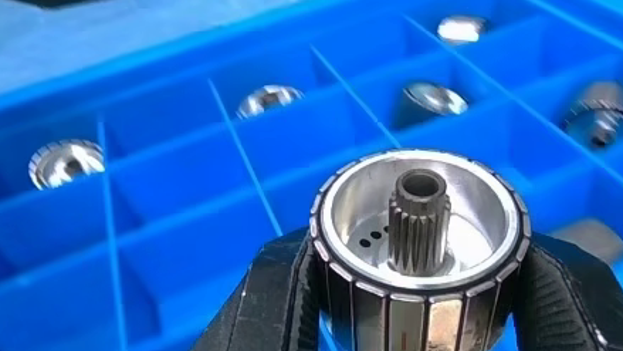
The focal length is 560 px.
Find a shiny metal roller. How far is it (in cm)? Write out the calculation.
Location: (422, 233)
Opposite edges: (309, 230), (512, 288)
Size in the image = sqrt((512 - 309)^2 + (288 - 230)^2) = 211 px
True size ≈ 3.2 cm
Distance from the camera = focal length * true size / size in the image = 560 * 3.2 / 211 = 8.5 cm
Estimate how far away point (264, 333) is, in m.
0.067
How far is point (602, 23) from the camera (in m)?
0.245
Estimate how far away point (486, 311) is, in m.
0.084
